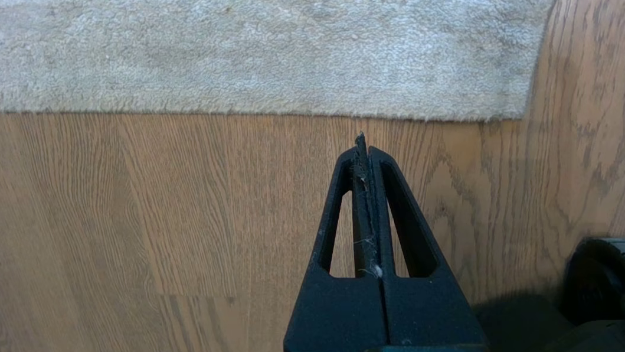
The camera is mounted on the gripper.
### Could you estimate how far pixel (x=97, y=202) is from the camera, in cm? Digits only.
53.1

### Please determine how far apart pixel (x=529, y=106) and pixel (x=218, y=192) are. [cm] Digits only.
39.8

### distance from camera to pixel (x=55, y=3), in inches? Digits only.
16.6

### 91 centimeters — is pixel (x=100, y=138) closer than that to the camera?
Yes

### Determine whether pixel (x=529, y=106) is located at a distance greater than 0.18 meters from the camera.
Yes

